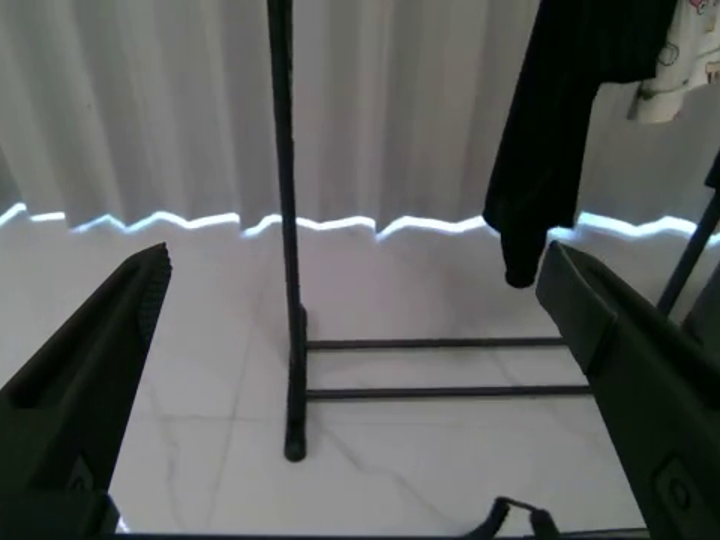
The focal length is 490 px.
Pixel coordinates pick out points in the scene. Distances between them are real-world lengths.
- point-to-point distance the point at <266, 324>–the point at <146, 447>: 38.9 cm
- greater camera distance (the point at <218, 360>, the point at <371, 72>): The point at <371, 72>
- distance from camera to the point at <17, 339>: 105.4 cm
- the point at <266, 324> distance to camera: 115.5 cm
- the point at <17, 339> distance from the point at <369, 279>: 86.9 cm
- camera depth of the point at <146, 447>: 86.6 cm
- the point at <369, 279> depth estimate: 132.4 cm
